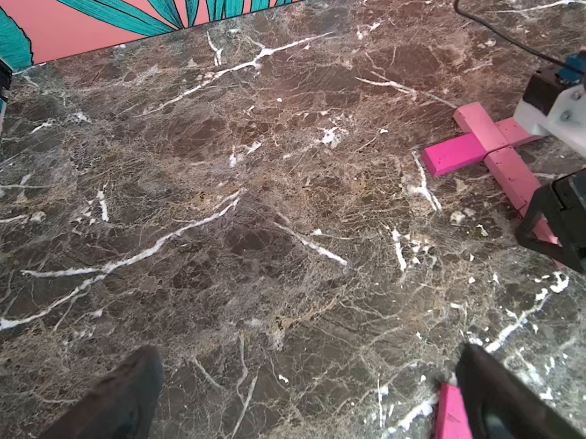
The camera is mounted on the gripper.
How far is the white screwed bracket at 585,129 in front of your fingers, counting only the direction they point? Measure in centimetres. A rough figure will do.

16 centimetres.

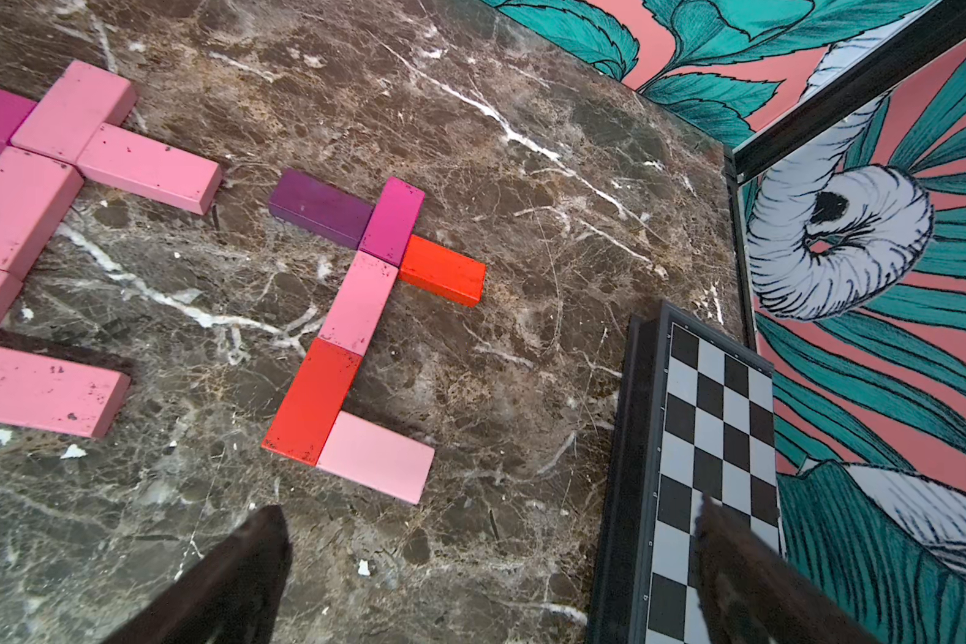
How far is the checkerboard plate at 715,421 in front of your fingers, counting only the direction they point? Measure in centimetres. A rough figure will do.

18 centimetres.

